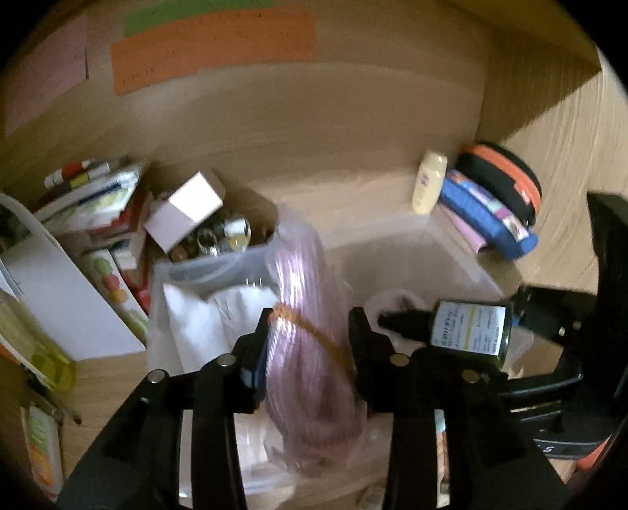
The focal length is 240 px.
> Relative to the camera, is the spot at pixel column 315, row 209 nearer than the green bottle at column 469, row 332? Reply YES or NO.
NO
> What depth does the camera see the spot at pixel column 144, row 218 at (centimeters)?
Looks like 17.0 centimeters.
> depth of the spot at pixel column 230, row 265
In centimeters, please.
That's 18.0 centimeters.
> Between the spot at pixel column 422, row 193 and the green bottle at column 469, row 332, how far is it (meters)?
roughly 0.268 meters
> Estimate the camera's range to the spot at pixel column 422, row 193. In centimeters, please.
I'd say 32.6 centimeters.
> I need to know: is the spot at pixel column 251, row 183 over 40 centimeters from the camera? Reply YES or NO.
NO
